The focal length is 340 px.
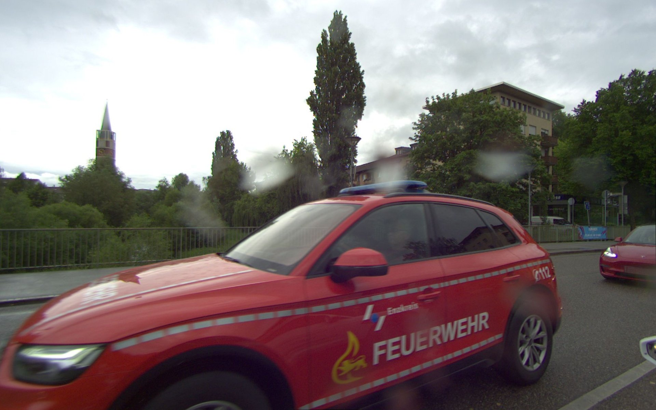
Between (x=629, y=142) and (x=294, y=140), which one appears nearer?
(x=629, y=142)

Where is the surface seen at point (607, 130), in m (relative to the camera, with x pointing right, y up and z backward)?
(26.09, 6.95, -31.71)

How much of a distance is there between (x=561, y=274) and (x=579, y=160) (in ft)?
124

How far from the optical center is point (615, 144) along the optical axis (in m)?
31.8

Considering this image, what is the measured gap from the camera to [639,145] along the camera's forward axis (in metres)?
30.2

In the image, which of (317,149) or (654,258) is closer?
(654,258)

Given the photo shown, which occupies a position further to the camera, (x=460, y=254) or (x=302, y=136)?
(x=302, y=136)

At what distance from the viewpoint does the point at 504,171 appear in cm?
3165

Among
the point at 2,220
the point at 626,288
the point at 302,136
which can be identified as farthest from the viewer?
the point at 302,136

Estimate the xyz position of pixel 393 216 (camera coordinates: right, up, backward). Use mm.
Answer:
(497, -66, -2638)

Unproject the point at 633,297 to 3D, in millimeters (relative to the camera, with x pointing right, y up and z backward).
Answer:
(6854, -1961, -7610)

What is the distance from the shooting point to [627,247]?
8.04m

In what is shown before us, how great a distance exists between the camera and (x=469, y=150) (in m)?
30.1

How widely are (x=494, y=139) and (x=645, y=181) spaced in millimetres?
16699

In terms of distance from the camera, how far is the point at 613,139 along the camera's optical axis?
3120cm

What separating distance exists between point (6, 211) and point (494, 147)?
1510 inches

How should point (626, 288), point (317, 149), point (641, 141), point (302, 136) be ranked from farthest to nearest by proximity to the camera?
point (302, 136) → point (317, 149) → point (641, 141) → point (626, 288)

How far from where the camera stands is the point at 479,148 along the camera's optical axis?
30.4 meters

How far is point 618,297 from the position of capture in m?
7.80

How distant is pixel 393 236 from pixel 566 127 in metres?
40.6

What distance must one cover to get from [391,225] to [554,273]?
6.51 ft

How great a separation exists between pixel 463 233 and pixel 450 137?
34272 millimetres

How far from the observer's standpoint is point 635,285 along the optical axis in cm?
767
